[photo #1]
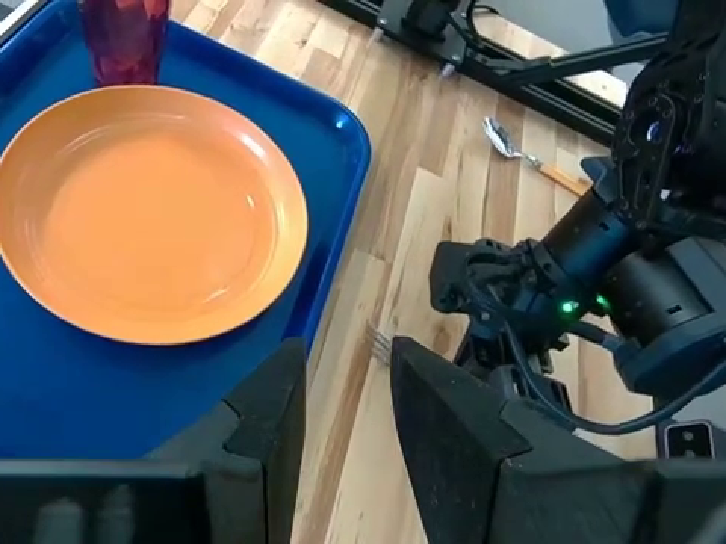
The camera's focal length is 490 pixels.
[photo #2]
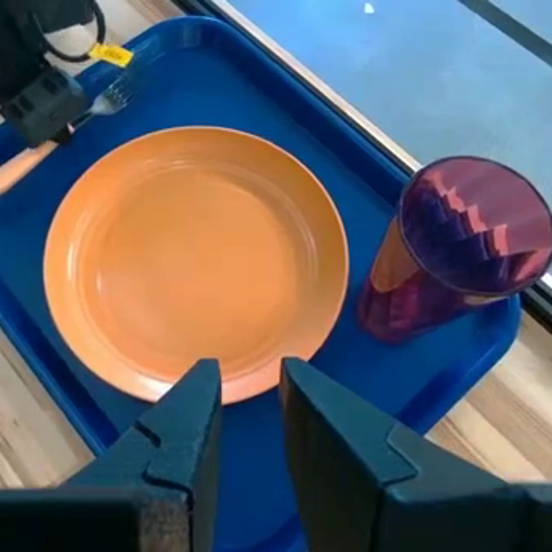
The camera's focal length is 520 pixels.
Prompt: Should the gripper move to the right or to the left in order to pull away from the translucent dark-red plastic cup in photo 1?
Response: Right

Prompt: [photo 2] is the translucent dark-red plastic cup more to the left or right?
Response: Right

